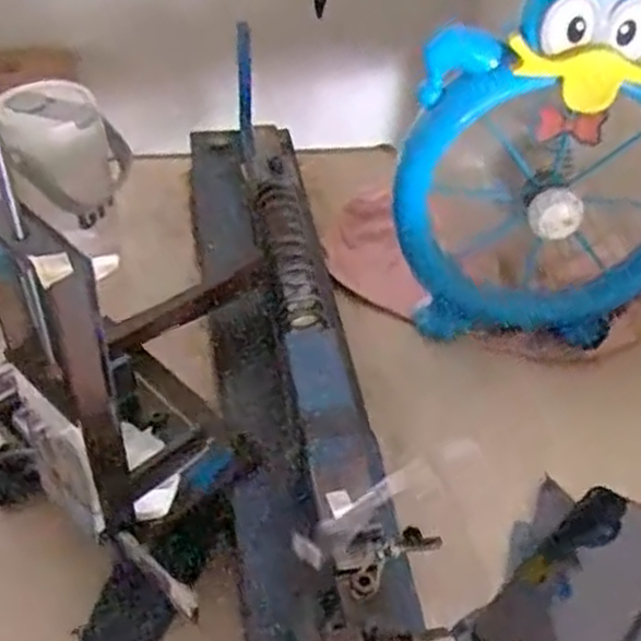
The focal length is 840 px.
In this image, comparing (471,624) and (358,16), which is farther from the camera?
(358,16)

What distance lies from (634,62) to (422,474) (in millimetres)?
306

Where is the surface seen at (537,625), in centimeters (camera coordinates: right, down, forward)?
(13.1, 18.3, 49.5)

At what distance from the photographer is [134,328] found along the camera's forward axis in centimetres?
59.0

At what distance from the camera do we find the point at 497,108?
0.576 metres

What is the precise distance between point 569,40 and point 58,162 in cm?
38.3

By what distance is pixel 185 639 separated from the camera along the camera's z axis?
1.624 ft

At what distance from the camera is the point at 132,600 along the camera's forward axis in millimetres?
508

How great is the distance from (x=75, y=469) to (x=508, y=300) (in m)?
0.399

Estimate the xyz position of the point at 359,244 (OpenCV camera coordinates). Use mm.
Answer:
(37, -71, 785)

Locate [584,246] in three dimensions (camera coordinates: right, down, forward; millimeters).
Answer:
(217, -61, 685)

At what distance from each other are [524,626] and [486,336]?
266mm

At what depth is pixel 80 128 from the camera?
64.2cm

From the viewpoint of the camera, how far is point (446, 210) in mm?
645

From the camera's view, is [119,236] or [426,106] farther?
[119,236]

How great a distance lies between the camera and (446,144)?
595 mm

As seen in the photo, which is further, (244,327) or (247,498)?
(244,327)

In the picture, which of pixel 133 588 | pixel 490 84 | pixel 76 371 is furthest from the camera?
pixel 490 84

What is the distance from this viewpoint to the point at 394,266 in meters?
0.763

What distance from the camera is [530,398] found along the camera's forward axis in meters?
0.675

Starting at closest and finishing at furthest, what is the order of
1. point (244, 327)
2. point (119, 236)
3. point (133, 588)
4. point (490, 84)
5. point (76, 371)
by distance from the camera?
point (76, 371), point (133, 588), point (490, 84), point (244, 327), point (119, 236)

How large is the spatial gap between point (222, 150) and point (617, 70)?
401 mm

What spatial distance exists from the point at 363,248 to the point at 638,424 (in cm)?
28.2
